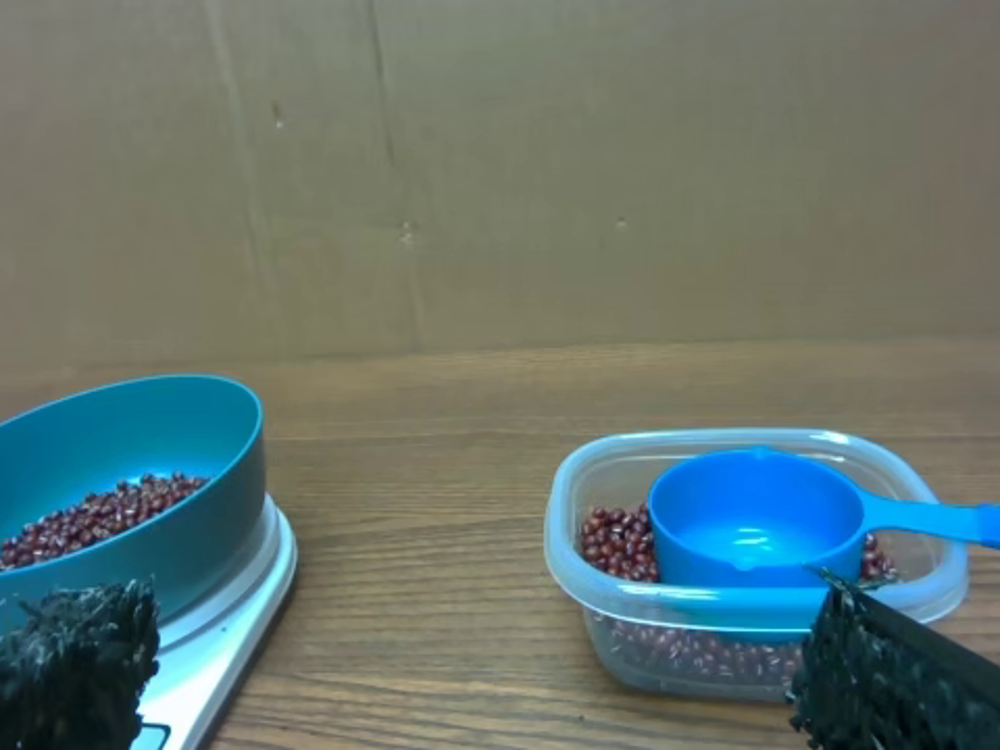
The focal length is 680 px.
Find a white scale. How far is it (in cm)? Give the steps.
Pixel: (213, 634)
Endpoints: (182, 612), (253, 652)
Size in the image = sqrt((253 - 182)^2 + (652 - 612)^2) = 81 px
Real size: about 3.7 cm
Distance = focal length * real size / size in the image = 680 * 3.7 / 81 = 31.1 cm
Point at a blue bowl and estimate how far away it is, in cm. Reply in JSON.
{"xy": [171, 423], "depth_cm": 39.2}
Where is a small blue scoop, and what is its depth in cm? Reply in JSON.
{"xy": [765, 517], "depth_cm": 32.1}
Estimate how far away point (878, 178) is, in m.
0.54
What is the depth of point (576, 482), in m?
0.32
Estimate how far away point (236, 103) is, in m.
0.58
